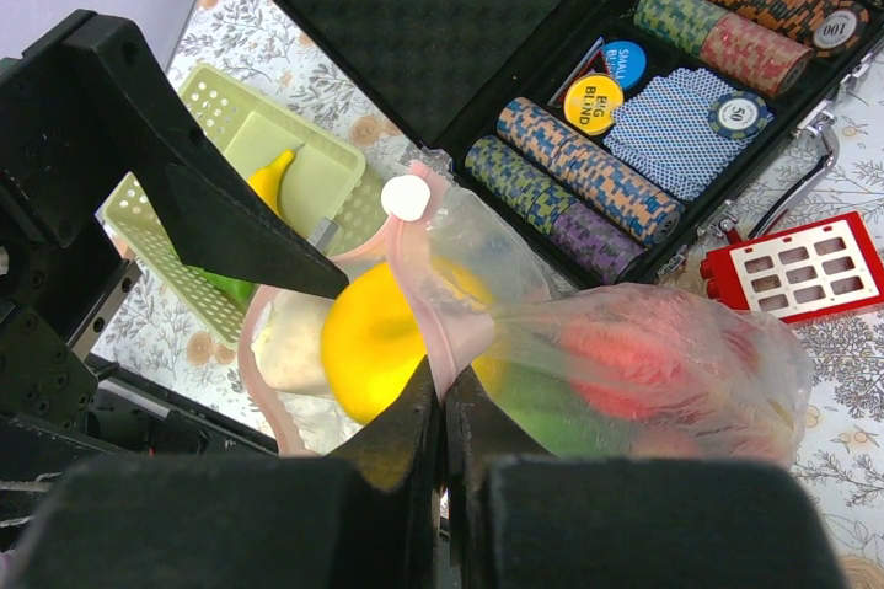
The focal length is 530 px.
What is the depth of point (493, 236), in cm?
21.0
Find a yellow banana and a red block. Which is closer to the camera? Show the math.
Yellow banana: at (273, 177), depth ~ 59.0 cm
Red block: at (802, 263), depth ~ 35.5 cm
Depths: 35.5 < 59.0
Closer to the camera: red block
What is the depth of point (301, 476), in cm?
3.4
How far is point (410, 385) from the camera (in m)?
0.120
